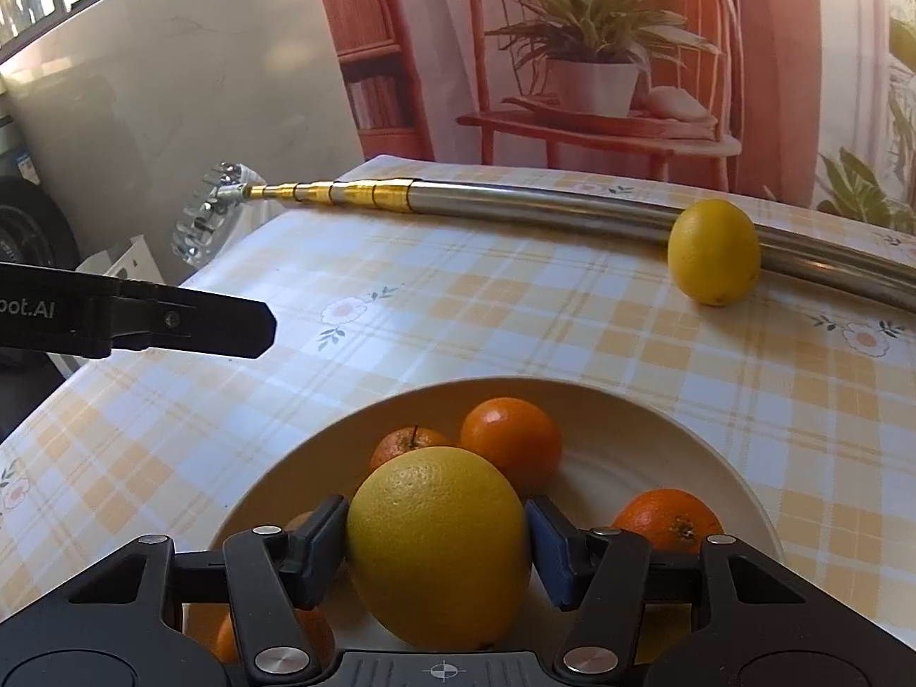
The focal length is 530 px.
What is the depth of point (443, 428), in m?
0.214
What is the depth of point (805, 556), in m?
0.152
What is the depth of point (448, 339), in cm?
29.0
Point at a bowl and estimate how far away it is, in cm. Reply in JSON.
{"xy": [623, 449], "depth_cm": 19.1}
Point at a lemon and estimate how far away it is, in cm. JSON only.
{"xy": [436, 531], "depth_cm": 11.2}
